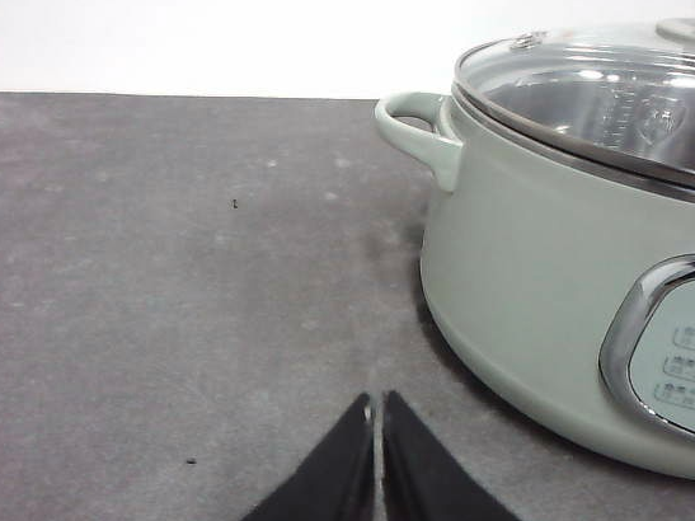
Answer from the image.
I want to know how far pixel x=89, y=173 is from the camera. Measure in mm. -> 505
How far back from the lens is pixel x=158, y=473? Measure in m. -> 0.250
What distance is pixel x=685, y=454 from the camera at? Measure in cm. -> 21.1
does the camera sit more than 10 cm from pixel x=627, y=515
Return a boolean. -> True
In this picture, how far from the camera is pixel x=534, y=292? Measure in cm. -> 22.3
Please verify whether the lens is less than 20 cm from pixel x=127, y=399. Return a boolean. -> False
